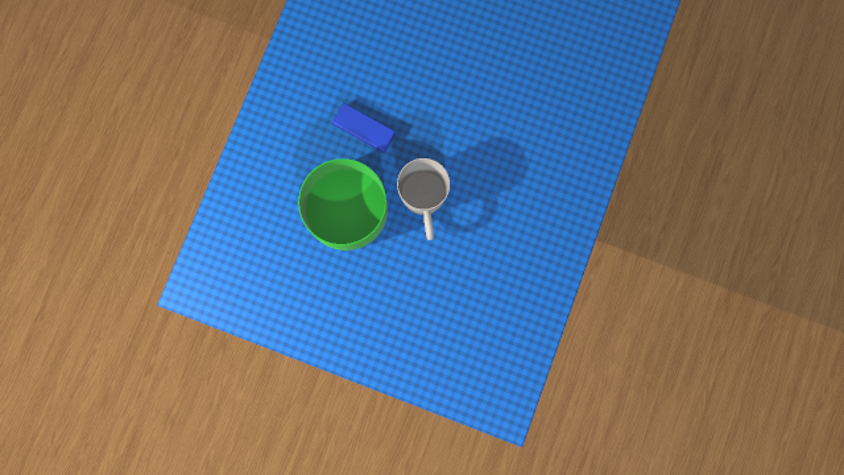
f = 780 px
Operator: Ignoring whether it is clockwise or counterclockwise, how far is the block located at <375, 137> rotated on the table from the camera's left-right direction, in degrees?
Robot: approx. 30°
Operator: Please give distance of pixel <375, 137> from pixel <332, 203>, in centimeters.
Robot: approx. 11.3 cm
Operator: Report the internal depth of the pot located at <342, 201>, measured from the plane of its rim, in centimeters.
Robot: approx. 5.9 cm
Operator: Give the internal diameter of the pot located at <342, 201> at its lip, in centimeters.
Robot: approx. 11.7 cm
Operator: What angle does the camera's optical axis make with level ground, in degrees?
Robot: approx. 82°
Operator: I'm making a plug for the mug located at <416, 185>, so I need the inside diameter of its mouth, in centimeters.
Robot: approx. 7.0 cm
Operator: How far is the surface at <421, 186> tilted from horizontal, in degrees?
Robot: approx. 0°
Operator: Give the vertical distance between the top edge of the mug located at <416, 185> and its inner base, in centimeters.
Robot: approx. 6.1 cm
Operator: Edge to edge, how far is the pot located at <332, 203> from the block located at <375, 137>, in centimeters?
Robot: approx. 3.8 cm
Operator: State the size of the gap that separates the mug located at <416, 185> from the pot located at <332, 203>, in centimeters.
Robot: approx. 1.8 cm
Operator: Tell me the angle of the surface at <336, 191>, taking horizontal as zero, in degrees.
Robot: approx. 0°
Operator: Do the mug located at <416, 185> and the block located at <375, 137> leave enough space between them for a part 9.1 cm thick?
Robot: no
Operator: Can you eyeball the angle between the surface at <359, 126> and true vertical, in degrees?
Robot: approx. 89°
